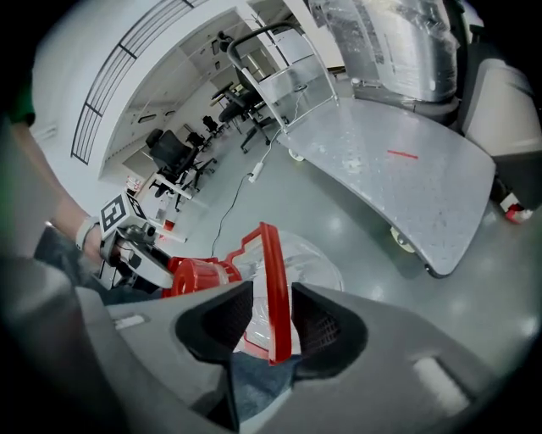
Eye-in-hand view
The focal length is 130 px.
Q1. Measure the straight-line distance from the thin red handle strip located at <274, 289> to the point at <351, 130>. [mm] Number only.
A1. 757

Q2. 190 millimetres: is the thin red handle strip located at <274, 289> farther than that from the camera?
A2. no

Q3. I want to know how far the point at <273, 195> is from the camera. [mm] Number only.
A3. 868

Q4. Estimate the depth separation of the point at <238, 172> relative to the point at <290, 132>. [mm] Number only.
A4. 572

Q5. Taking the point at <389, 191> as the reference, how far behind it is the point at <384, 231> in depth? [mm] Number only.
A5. 106

